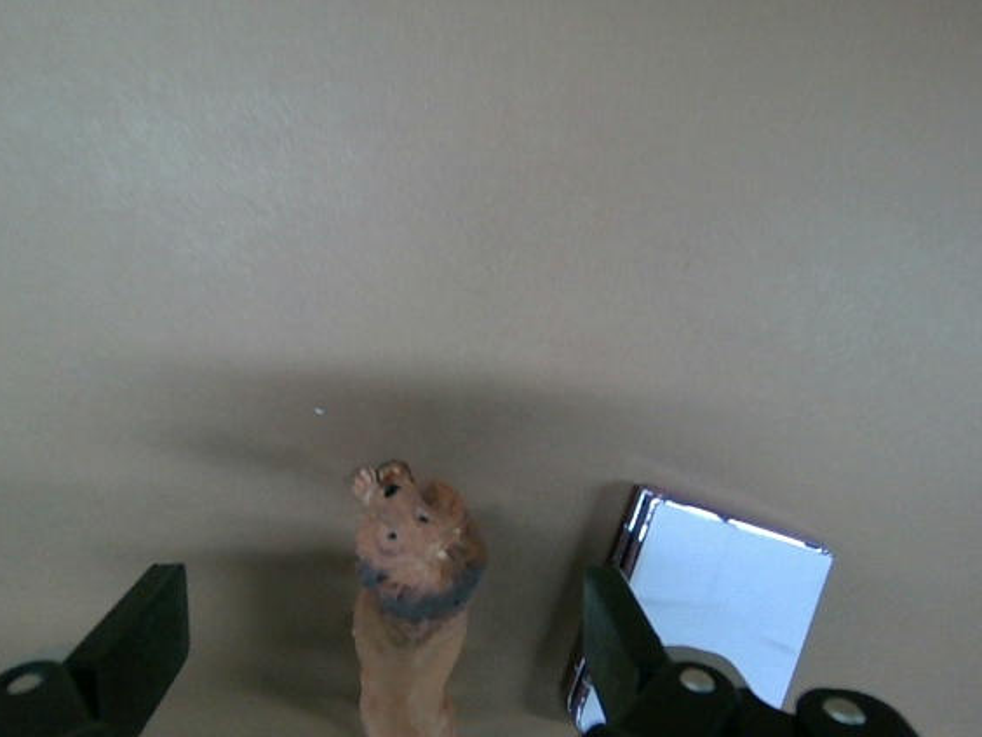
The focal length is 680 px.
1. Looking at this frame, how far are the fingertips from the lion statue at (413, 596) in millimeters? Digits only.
9
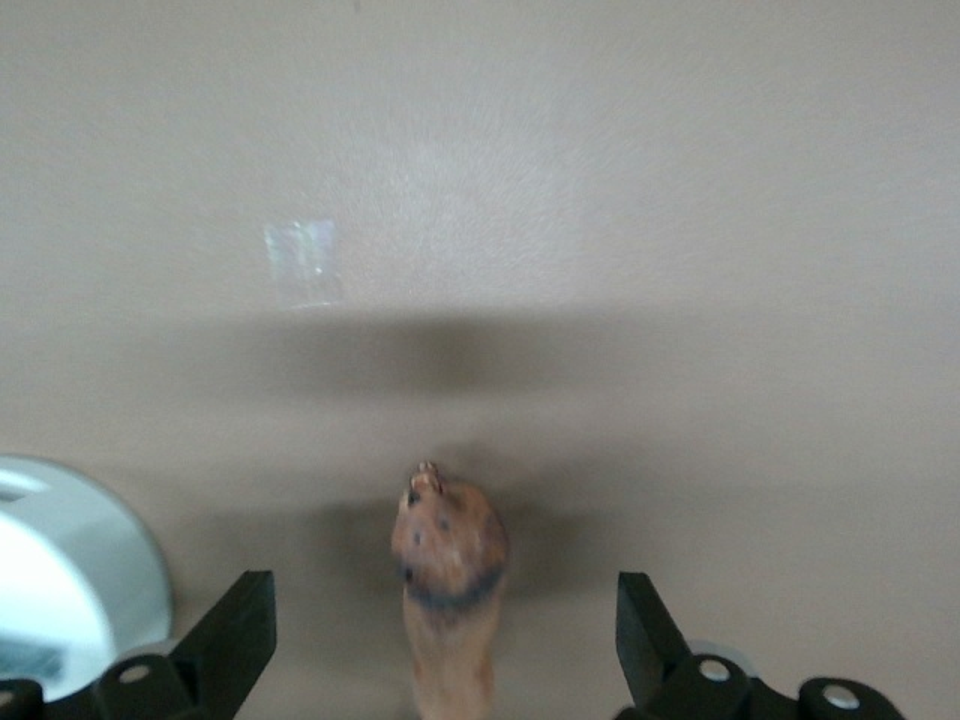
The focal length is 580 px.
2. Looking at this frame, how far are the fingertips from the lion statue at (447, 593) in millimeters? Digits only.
15
